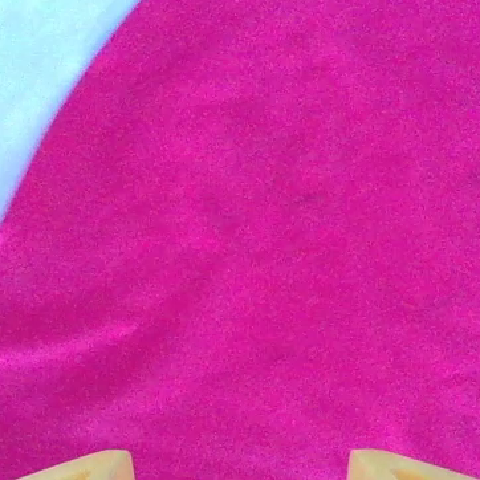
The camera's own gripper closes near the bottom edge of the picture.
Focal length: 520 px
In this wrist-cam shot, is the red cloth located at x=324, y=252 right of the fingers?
yes
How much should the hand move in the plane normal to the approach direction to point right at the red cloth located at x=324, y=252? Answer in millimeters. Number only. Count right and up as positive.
[47, -38]
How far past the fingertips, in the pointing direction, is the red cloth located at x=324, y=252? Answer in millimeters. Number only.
193
